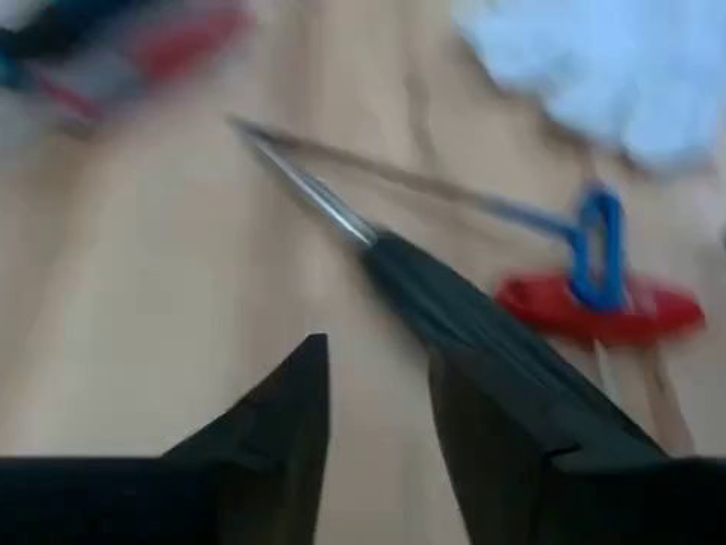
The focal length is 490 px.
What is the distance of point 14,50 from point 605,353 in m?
0.27

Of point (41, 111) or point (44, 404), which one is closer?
point (44, 404)

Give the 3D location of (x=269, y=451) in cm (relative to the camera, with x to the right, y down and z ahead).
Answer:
(-1.1, 2.2, 5.8)

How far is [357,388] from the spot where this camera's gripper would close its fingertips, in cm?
5.9

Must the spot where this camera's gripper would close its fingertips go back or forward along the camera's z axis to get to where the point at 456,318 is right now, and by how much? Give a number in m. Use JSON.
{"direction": "forward", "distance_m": 0.051}

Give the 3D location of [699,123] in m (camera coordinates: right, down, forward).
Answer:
(0.163, -0.072, 0.245)

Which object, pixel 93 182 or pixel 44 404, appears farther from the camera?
pixel 93 182

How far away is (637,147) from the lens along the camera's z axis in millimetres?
234

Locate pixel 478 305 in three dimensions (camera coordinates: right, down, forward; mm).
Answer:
(38, 11, 163)

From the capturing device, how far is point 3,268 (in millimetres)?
175

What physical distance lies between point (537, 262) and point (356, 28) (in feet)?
0.56

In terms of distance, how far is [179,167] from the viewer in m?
0.21

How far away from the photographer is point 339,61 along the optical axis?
260mm

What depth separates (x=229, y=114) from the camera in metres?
0.23

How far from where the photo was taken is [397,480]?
15.1cm

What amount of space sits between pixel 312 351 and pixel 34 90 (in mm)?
202

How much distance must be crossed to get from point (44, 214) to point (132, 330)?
69 millimetres

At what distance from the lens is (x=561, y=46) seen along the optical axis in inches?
10.48

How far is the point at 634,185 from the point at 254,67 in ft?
0.63

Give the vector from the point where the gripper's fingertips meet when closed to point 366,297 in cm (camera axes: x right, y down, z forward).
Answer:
(-0.3, -1.0, 7.5)

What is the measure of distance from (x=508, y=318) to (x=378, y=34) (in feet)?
0.63

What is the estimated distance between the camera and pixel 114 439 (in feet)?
0.48

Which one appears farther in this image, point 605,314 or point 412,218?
point 412,218

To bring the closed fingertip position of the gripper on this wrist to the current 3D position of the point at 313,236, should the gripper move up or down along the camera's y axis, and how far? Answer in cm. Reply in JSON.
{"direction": "up", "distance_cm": 3.4}

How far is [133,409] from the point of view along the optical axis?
15.3 centimetres
